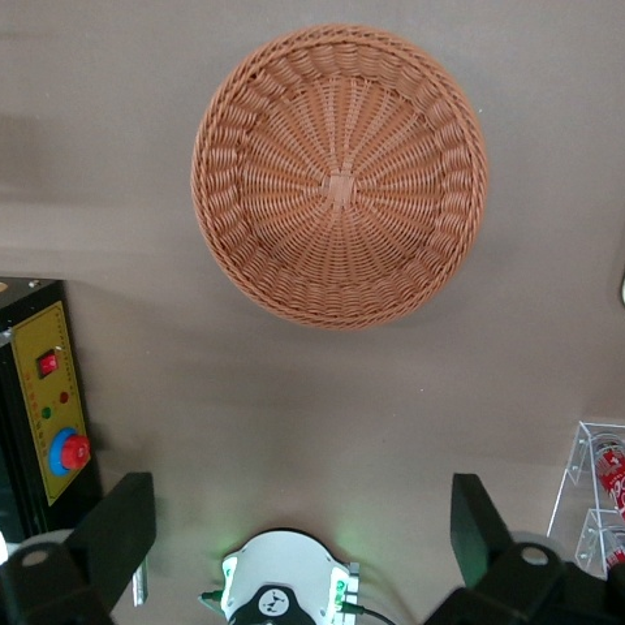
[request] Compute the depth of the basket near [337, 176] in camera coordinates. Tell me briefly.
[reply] Roughly 21 in.
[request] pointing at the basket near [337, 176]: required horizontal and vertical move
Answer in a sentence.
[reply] Translate 0 in right and 6 in up.
